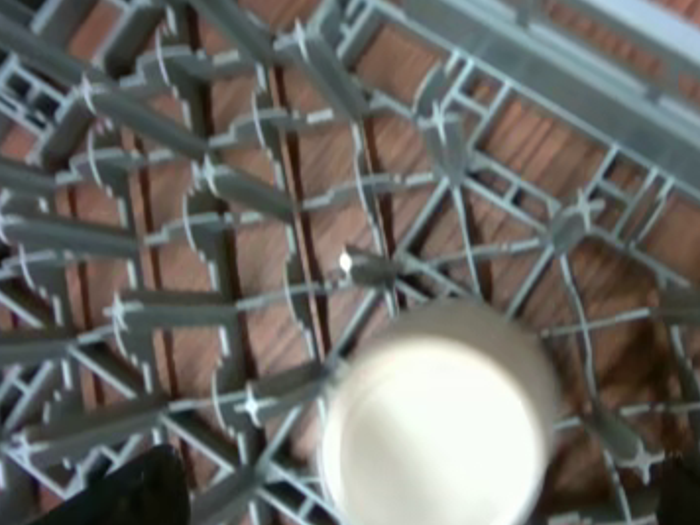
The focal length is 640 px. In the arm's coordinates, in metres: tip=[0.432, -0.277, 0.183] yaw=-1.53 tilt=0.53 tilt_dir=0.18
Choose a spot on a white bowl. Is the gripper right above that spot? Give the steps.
White bowl: at (441, 402)
Spot straight below the gripper: (441, 416)
Offset right in the image ≈ 0.000 m
Offset up in the image ≈ 0.003 m
Image right, in the arm's axes = (cos(yaw), sin(yaw)) = (cos(-1.53), sin(-1.53)) = (0.041, -0.999)
Image up, in the arm's axes = (-sin(yaw), cos(yaw)) = (0.999, 0.041)
Move = offset right · image right + offset up · image up = 0.000 · (0.041, -0.999) + 0.003 · (0.999, 0.041) = (0.003, 0.000) m
New position = tip + move = (0.432, -0.277) + (0.003, 0.000) = (0.435, -0.277) m
Length of the move = √(0.003² + 0.000²) = 0.003 m
Lined up (within 0.02 m)? 0.003 < 0.02, so yes
